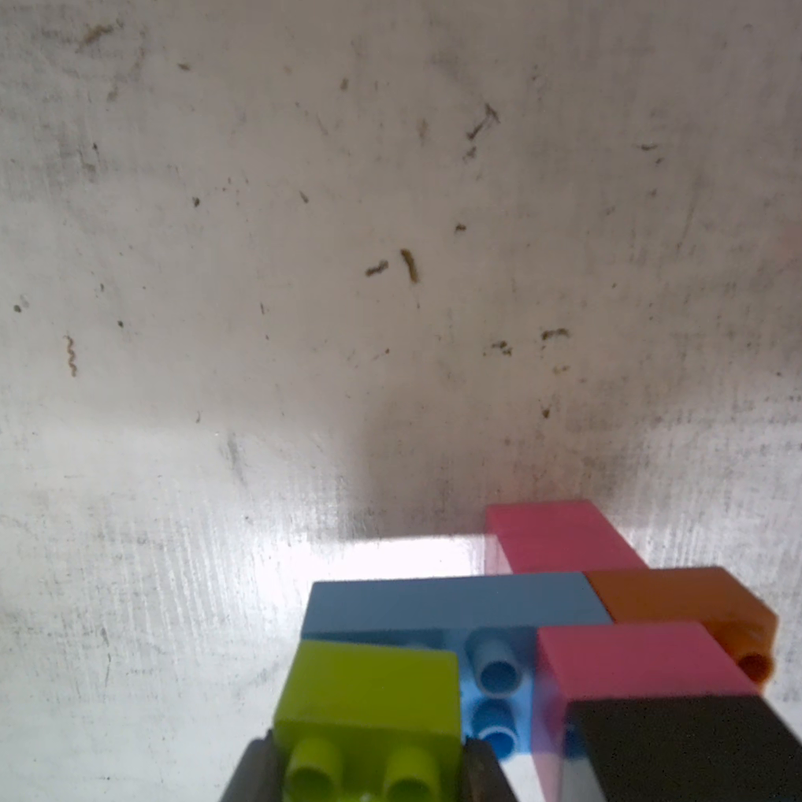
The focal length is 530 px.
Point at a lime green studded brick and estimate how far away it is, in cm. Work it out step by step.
Pixel: (369, 708)
Edges: (285, 760), (456, 770)
Size in the image = √((456 − 285)² + (770 − 760)²) = 171 px
Real size ≈ 2.8 cm
Distance = focal length × real size / size in the image = 530 × 2.8 / 171 = 8.7 cm
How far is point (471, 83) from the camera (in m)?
0.125
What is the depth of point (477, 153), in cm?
13.0
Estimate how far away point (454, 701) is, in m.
0.090
